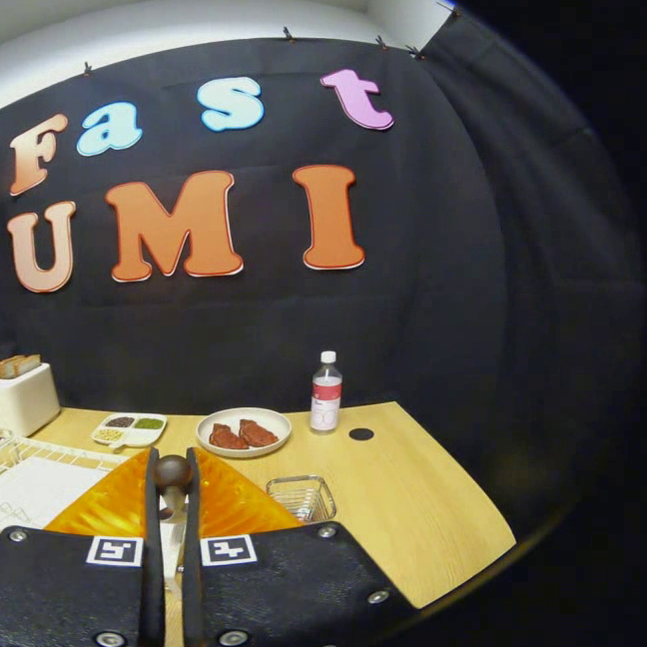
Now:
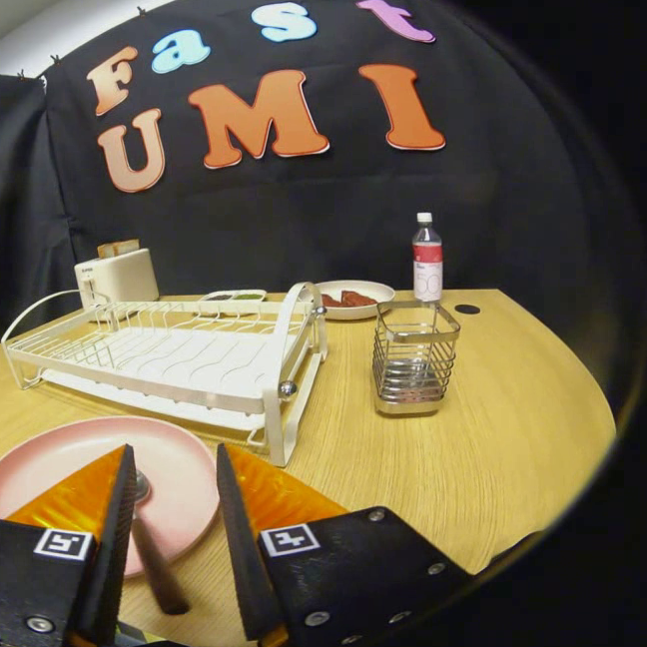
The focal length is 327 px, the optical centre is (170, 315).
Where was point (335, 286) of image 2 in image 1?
[234, 414]
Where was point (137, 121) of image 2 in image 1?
[50, 212]
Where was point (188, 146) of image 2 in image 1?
[98, 251]
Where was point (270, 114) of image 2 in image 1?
[187, 225]
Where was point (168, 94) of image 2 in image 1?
[87, 184]
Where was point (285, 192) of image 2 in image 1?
[190, 314]
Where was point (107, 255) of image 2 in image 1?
[8, 373]
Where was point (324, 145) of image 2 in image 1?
[238, 266]
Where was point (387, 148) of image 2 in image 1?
[302, 268]
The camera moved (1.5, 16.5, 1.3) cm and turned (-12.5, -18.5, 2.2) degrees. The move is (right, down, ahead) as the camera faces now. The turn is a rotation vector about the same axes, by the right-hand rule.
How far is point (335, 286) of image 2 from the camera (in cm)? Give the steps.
Match in image 1: (234, 414)
Lens distortion: too large to triangulate
Depth ≈ 64.1 cm
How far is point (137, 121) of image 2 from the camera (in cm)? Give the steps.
Match in image 1: (50, 212)
Lens distortion: too large to triangulate
Depth ≈ 88.4 cm
